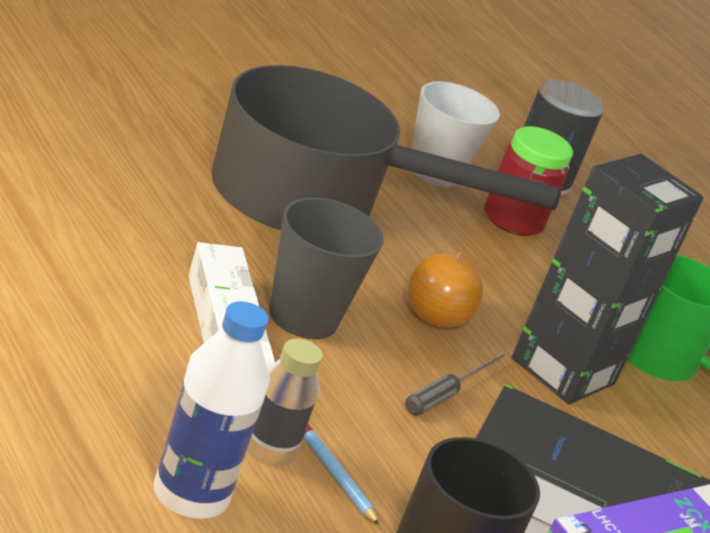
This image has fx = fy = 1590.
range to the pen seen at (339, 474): 1.23 metres
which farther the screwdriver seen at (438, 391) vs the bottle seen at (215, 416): The screwdriver
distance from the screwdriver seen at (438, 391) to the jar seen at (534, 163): 0.35 metres
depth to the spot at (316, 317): 1.37 metres
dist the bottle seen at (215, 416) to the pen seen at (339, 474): 0.16 metres
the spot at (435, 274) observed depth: 1.43 metres
